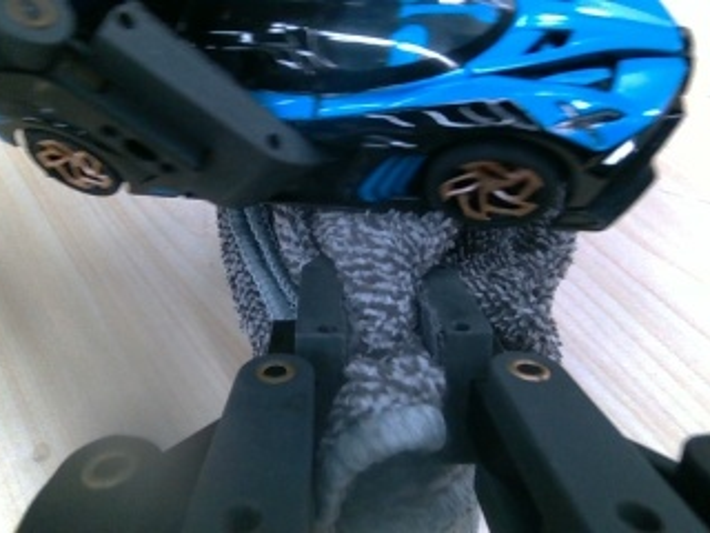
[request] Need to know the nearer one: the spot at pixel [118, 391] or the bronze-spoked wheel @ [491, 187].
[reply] The bronze-spoked wheel @ [491, 187].
